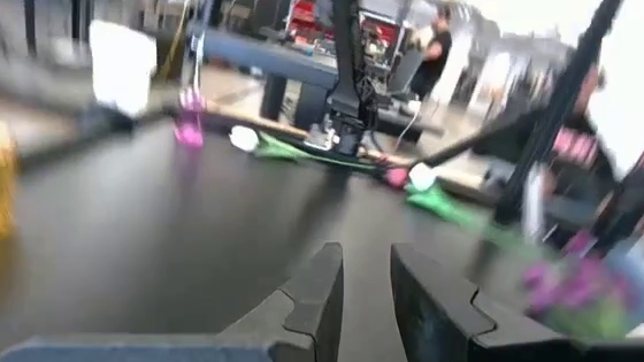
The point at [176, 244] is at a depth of 374 mm.
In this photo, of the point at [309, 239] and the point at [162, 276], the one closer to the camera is the point at [162, 276].
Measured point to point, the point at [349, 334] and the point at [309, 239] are 152 mm apart.
